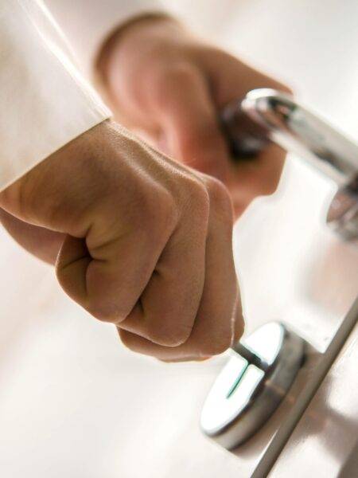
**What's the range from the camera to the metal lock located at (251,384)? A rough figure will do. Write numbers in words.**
forty centimetres

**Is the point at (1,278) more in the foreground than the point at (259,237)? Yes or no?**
no

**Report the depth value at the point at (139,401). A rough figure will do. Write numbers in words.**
forty-three centimetres

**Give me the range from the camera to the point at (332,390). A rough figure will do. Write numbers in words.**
thirty-five centimetres

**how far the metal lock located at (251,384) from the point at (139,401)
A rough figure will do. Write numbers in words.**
six centimetres

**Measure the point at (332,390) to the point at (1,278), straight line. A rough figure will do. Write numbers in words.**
twenty-eight centimetres

